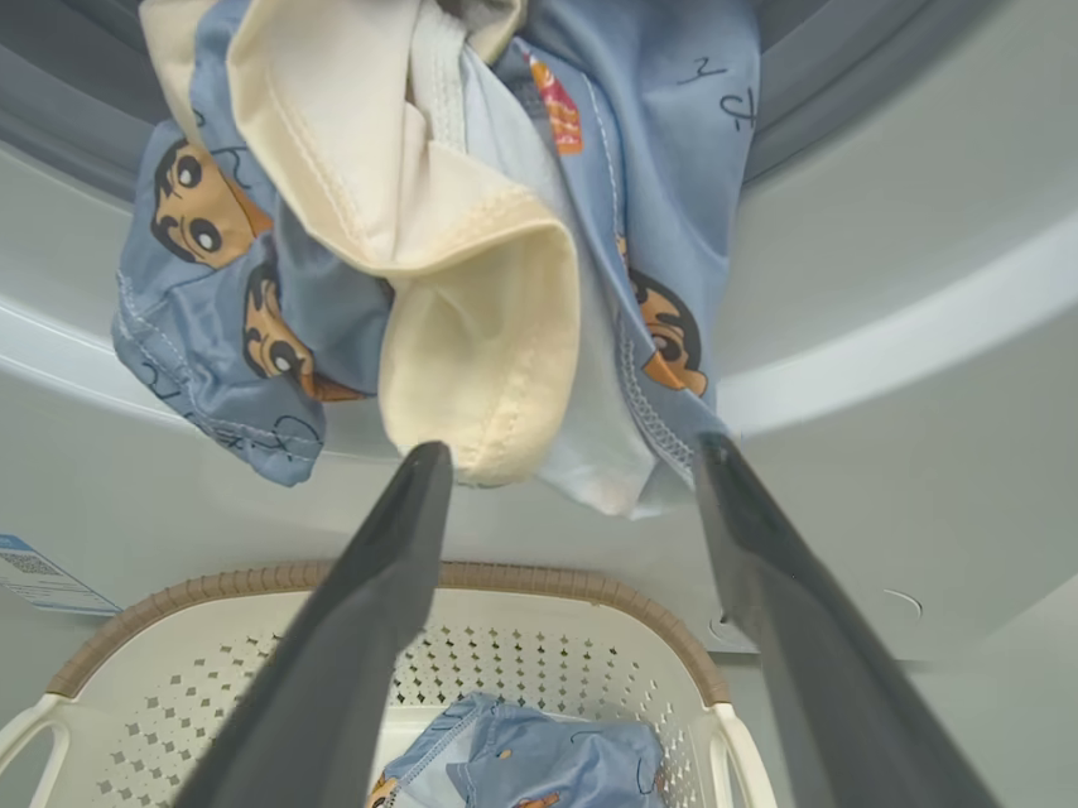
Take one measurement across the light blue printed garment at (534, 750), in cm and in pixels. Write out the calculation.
True span: about 13.8 cm
Edges: (407, 750), (660, 750)
Apparent span = 660 - 407 = 253 px
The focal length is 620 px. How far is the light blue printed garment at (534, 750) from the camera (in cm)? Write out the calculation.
Distance from the camera = focal length * true span / apparent span = 620 * 13.8 / 253 = 33.8 cm
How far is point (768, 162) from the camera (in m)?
0.155
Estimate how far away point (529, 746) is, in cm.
33.4
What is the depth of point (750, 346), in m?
0.201
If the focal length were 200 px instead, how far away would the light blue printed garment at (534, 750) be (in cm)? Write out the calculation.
Distance from the camera = focal length * true span / apparent span = 200 * 13.8 / 253 = 10.9 cm
